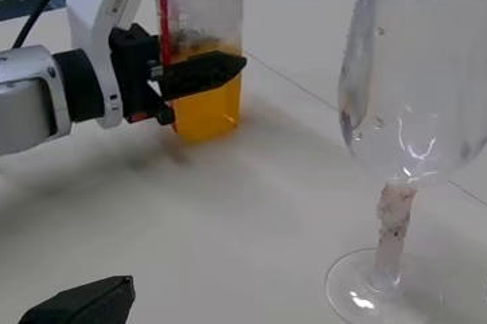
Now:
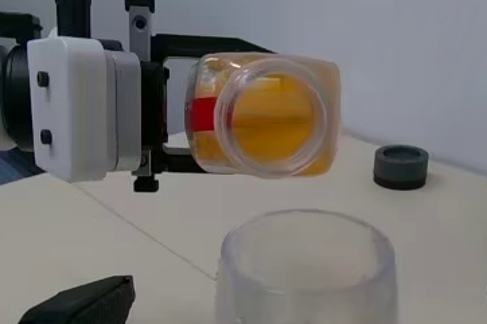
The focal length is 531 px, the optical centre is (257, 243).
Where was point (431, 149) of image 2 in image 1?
out of view
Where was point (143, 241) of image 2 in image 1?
hidden
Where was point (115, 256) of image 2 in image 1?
hidden
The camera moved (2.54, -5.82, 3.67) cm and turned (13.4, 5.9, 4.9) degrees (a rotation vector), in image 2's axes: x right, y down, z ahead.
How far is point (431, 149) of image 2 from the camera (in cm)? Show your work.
Match in image 1: out of view, so can't triangulate
Estimated depth ≈ 72.1 cm
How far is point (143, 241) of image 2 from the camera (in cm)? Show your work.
Match in image 1: hidden, so can't triangulate
Estimated depth ≈ 54.9 cm
